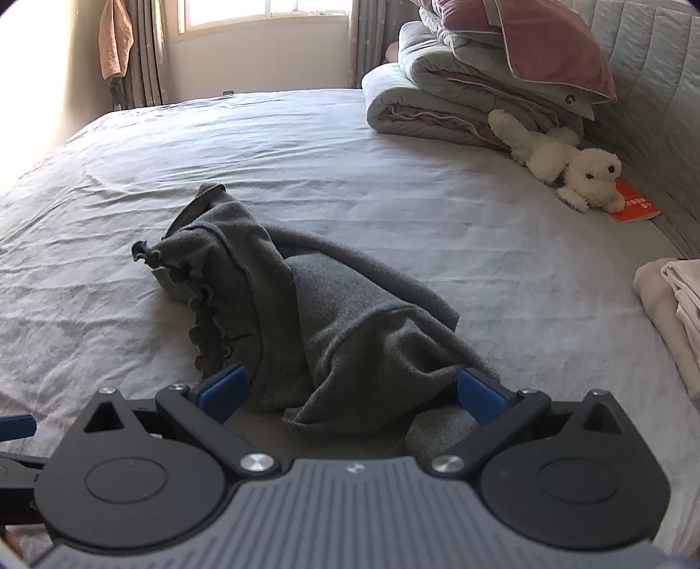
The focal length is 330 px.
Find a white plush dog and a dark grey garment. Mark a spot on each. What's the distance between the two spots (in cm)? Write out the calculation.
White plush dog: at (568, 166), depth ≈ 50.4 cm
Dark grey garment: at (306, 315), depth ≈ 22.1 cm
Gap in the image plane ≈ 52.6 cm
Depth gap = 50.4 − 22.1 = 28.3 cm
Distance = √(gap in the image plane² + depth gap²) = √(52.6² + 28.3²) = 59.7 cm
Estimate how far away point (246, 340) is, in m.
0.223
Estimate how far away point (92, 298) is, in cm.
28.1
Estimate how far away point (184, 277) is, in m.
0.192
